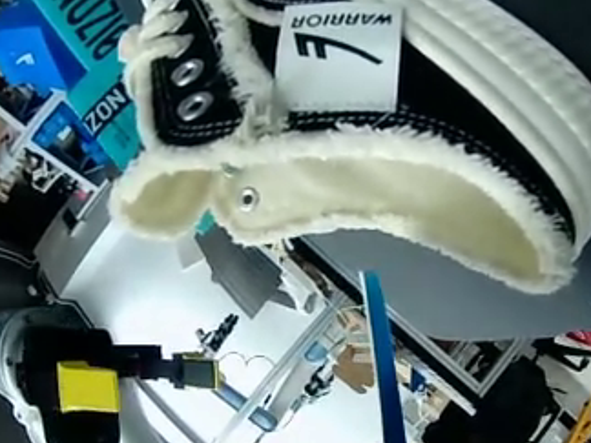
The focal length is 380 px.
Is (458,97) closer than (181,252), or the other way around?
(458,97)

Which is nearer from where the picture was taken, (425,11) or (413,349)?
(425,11)

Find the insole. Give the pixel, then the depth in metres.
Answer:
[393, 438], 0.081 metres

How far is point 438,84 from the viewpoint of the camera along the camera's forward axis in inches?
3.92

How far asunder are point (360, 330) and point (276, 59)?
153.1cm

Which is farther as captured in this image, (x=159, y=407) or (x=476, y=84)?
(x=159, y=407)

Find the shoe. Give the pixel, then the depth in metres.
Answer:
(385,112), 0.101 metres

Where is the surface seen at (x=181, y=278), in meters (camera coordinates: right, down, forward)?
(-1.015, 0.451, 3.259)

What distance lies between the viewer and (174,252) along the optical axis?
131.17 inches

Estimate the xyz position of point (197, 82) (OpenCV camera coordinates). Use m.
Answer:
(-0.034, -0.046, 0.119)

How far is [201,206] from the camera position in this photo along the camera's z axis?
0.162m

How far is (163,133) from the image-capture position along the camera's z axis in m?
0.110

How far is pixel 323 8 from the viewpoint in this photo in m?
0.107

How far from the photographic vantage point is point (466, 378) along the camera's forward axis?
1182mm

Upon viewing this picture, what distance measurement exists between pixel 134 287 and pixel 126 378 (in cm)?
322.9

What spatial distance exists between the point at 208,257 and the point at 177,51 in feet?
10.392

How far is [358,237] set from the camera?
0.469 meters

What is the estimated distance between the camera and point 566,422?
2235 mm

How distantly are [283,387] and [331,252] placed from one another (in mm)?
1253
